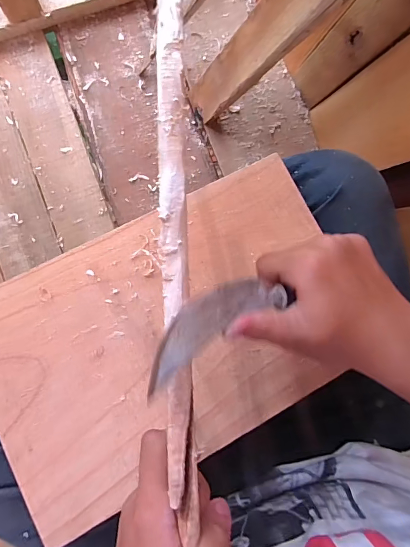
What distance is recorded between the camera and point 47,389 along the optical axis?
33.5cm

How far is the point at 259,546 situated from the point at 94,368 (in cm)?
18.7

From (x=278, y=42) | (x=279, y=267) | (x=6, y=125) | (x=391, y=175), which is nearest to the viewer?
(x=279, y=267)

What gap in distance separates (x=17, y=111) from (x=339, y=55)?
459mm

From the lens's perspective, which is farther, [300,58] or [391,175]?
[300,58]

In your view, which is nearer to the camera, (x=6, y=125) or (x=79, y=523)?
(x=79, y=523)

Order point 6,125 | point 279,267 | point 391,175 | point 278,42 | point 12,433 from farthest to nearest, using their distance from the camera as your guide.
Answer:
point 6,125 → point 391,175 → point 278,42 → point 12,433 → point 279,267

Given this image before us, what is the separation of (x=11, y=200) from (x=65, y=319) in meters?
0.309

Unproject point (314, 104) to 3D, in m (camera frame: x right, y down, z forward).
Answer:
(0.163, -0.259, 0.567)

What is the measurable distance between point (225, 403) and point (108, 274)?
15.0 centimetres

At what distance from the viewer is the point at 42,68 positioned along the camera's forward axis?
1.731ft

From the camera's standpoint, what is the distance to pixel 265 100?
57.9 centimetres

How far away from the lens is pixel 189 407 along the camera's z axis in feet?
0.788

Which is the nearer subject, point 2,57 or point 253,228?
point 253,228

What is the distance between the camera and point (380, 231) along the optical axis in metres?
0.404

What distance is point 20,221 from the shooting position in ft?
1.806

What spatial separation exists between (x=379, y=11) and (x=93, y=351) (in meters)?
0.427

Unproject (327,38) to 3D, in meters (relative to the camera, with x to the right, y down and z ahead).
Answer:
(0.153, -0.295, 0.456)

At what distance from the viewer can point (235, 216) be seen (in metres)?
0.366

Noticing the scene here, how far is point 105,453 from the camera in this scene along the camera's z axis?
13.56 inches

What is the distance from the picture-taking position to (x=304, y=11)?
12.62 inches

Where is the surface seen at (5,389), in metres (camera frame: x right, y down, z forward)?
(-0.166, 0.091, 0.325)

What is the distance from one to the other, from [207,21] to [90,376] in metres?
0.532
